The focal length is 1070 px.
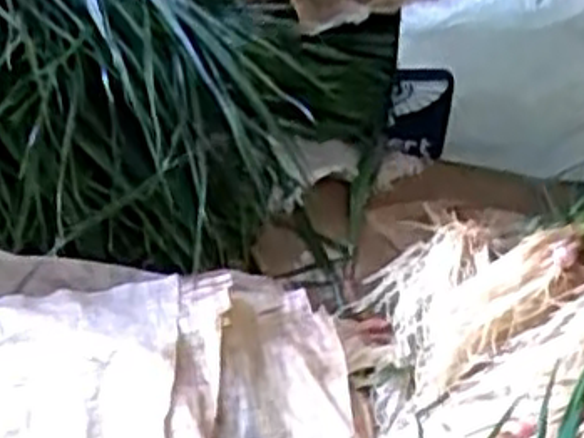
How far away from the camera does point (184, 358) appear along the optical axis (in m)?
0.855

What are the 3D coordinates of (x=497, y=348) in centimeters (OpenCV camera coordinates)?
(14.5, 9.1, 76.1)

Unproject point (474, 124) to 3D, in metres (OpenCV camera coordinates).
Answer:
(0.214, -0.111, 1.257)

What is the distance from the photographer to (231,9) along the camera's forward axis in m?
1.330

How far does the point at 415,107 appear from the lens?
4.133ft

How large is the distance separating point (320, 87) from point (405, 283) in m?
0.461

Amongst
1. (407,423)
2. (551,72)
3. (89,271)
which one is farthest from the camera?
(551,72)

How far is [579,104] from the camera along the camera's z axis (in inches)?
48.23

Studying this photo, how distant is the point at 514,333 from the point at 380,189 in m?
0.526

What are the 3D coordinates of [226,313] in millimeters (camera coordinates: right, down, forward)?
(-55, 80, 907)

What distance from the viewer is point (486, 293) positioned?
791 millimetres

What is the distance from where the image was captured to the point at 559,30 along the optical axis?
1231mm

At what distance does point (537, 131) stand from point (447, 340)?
0.505m

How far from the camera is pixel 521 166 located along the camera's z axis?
1248 mm

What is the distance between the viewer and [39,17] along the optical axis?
3.493 feet

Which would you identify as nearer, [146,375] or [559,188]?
[146,375]

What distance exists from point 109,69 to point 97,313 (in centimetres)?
26.9

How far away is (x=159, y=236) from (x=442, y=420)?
0.412 metres

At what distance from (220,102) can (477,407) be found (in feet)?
1.838

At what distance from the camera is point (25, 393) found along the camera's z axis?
0.831 m

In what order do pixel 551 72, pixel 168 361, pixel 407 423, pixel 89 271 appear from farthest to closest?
pixel 551 72, pixel 89 271, pixel 168 361, pixel 407 423

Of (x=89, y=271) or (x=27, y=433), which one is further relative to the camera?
(x=89, y=271)
